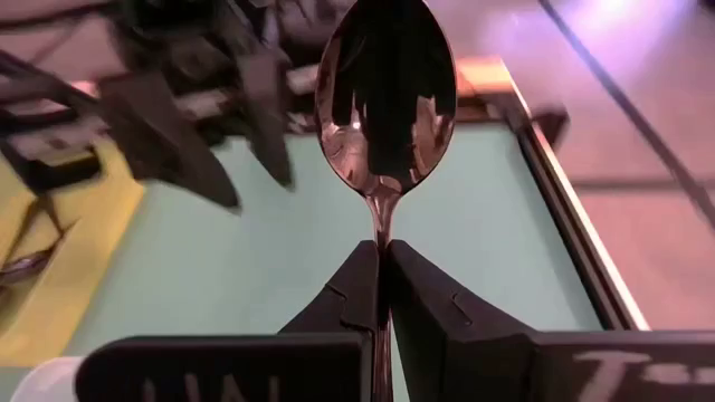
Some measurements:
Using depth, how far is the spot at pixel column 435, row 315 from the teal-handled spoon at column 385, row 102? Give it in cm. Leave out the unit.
7.0
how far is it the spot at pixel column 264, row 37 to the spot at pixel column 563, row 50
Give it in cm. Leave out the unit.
259.1
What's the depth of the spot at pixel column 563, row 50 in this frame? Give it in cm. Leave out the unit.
225.6
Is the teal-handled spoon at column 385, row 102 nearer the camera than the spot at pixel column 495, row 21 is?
yes
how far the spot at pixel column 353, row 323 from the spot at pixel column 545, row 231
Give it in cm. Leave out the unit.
38.5
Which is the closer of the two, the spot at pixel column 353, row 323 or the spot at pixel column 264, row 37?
spot at pixel column 353, row 323
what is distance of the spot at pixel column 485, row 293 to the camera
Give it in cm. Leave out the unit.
34.6
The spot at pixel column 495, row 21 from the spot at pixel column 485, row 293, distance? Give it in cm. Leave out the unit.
272.6
